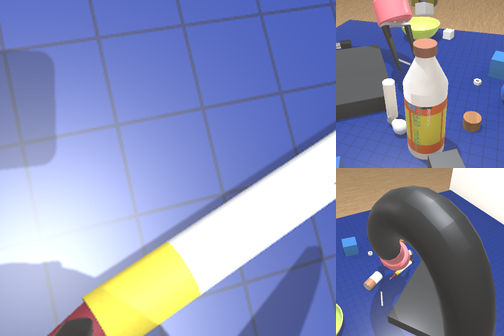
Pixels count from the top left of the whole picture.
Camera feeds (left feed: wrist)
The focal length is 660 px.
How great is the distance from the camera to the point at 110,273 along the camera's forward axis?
15.9 centimetres

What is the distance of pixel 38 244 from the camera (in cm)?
15.7

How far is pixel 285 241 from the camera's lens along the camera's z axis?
6.68 inches

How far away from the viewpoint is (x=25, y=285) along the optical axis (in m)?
0.155

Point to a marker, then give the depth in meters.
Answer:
(227,238), 0.152 meters
